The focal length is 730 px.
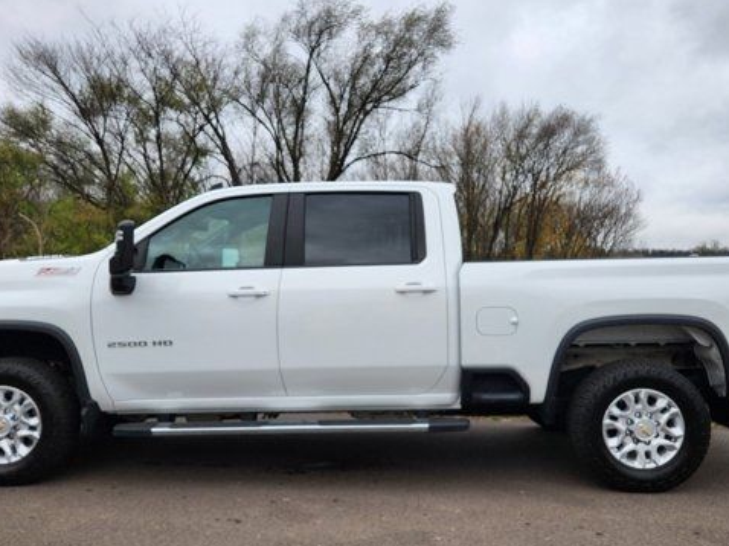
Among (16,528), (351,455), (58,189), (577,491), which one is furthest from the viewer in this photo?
(58,189)

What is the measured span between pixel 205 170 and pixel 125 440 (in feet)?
80.3

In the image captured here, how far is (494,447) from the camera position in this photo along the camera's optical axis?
19.3 ft

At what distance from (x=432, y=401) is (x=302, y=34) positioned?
27198 mm

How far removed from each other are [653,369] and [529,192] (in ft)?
103

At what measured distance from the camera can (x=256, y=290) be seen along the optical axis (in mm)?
4643

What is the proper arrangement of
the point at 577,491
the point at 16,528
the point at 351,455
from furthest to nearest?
the point at 351,455, the point at 577,491, the point at 16,528

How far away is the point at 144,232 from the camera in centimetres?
486

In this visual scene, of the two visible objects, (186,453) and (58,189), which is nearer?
(186,453)

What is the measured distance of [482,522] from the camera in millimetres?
4111

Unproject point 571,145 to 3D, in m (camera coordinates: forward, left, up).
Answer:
(35.78, -10.08, 6.21)

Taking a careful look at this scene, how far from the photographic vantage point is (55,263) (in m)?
4.84

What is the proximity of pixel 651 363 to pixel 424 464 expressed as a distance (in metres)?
1.77

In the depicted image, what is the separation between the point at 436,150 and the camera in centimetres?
3323

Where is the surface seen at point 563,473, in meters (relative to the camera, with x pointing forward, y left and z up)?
(5.12, -1.40, -1.41)

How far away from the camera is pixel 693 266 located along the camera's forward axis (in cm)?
464

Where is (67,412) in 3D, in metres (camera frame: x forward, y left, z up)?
(4.68, 1.91, -0.90)

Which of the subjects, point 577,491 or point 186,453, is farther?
point 186,453

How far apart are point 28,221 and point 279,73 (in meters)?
11.9

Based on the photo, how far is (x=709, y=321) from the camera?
15.0 ft

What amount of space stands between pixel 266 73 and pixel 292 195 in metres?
26.1

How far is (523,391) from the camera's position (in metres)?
4.68

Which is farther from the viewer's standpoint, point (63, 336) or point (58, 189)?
point (58, 189)
